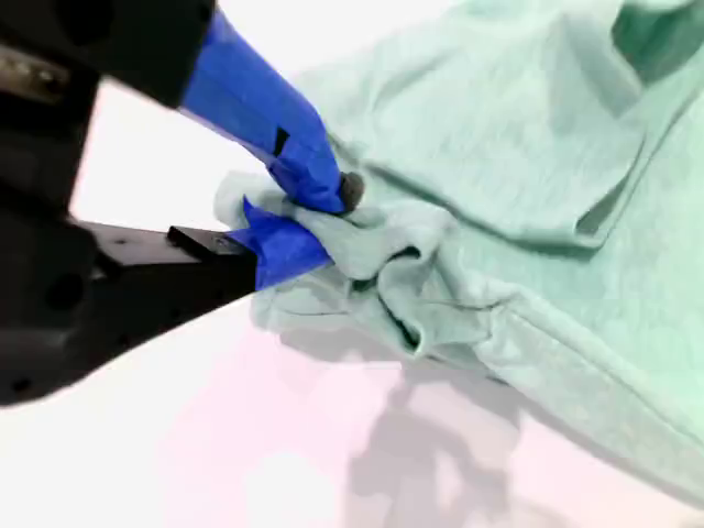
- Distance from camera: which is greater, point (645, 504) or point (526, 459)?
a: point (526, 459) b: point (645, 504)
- a
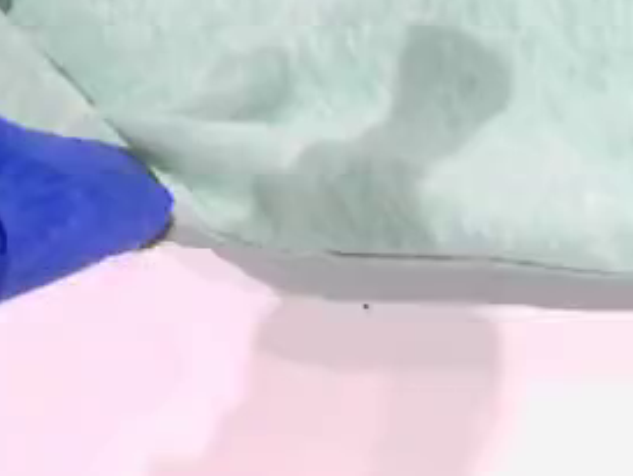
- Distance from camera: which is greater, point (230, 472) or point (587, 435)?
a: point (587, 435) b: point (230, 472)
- b
